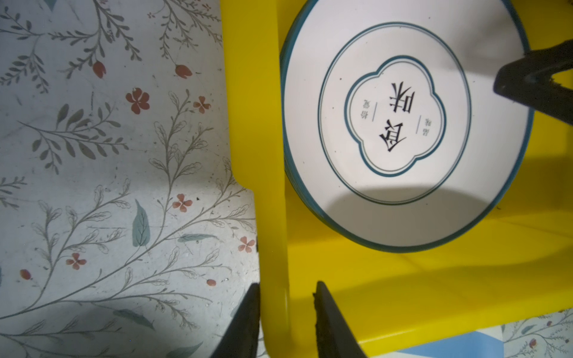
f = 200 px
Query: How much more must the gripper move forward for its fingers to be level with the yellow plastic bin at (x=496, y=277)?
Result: About 2.0 centimetres.
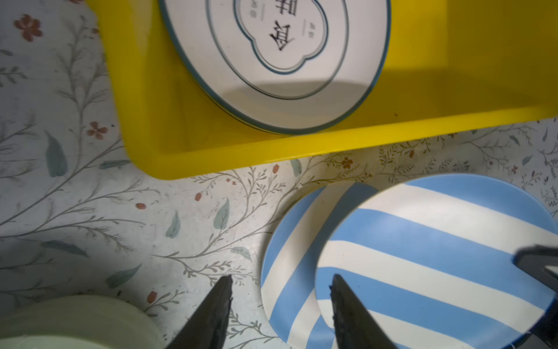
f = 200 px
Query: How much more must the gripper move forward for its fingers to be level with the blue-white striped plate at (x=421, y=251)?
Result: About 6.4 centimetres.
